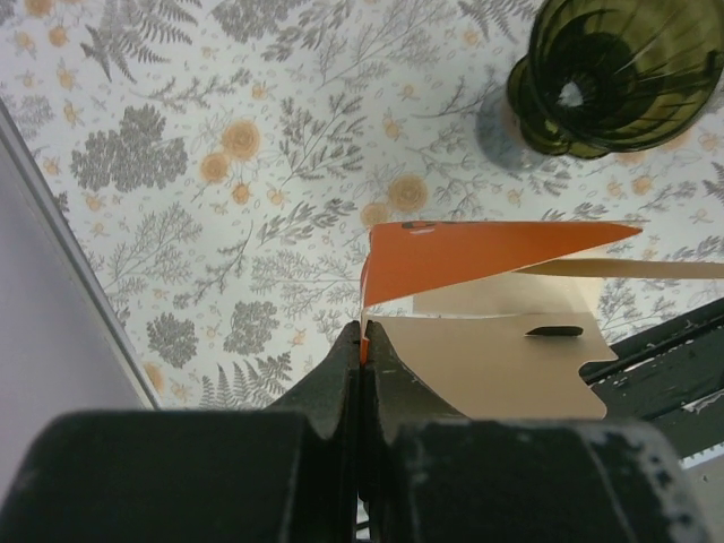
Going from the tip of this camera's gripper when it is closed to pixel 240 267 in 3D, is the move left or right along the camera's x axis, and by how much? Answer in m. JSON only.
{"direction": "left", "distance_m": 0.136}

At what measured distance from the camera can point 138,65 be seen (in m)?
0.46

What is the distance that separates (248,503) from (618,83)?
0.35 meters

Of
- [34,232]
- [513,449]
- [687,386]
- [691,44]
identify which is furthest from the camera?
[34,232]

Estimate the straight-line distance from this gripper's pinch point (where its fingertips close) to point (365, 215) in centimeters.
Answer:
32.2

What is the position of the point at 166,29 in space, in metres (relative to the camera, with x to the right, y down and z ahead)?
(-0.208, -0.250, 0.452)

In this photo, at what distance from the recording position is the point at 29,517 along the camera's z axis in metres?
0.03

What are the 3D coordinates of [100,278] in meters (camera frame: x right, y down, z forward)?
(-0.299, 0.007, 0.489)

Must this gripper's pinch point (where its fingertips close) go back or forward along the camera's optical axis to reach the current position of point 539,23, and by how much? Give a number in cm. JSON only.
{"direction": "forward", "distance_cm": 8.8}

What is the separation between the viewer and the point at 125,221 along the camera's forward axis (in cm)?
47.9

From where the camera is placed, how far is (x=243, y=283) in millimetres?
478

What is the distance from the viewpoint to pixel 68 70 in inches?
18.26

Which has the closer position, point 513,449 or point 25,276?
point 513,449

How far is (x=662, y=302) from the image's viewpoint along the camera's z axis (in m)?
0.45

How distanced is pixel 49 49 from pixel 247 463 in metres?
0.60

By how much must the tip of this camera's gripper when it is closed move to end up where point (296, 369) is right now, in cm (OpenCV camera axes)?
(-7.7, 8.6, 33.7)

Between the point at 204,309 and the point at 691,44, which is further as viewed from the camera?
the point at 204,309

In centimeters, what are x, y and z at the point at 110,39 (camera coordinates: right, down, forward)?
(-27.0, -24.4, 45.7)

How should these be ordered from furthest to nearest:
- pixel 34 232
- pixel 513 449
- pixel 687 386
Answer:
pixel 34 232 → pixel 687 386 → pixel 513 449

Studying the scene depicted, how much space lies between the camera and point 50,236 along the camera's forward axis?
1.644ft

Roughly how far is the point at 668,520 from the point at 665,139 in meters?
0.27

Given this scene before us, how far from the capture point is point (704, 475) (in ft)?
1.53

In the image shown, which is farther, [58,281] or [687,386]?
[58,281]

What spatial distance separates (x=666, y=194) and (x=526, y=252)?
393 millimetres

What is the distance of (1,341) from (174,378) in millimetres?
162

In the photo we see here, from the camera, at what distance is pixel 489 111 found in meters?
0.44

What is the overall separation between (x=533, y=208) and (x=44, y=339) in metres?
0.52
